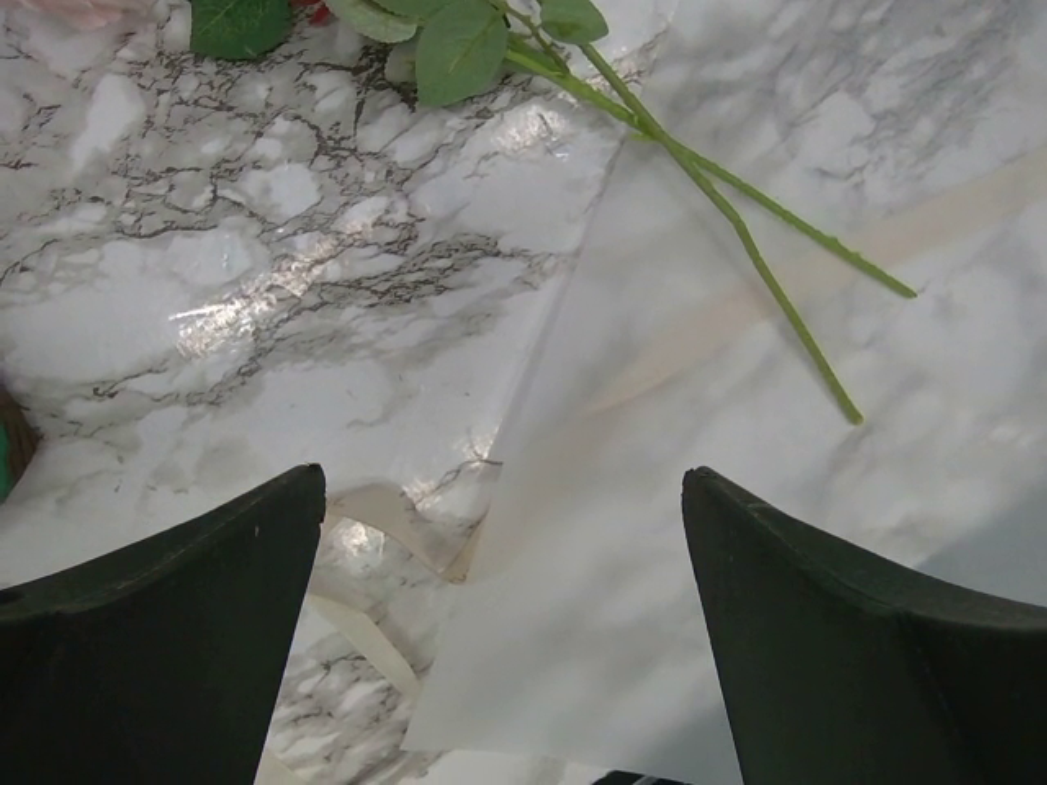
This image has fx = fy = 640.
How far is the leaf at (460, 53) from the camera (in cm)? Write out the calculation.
True size ≈ 3.4 cm
Opposite edges: (417, 53), (504, 53)
Size in the image = 504 - 417 = 87 px
Depth = focal length * true size / size in the image = 640 * 3.4 / 87 = 25.0 cm
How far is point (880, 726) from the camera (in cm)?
6.8
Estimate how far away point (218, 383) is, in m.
0.283
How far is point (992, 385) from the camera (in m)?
0.373
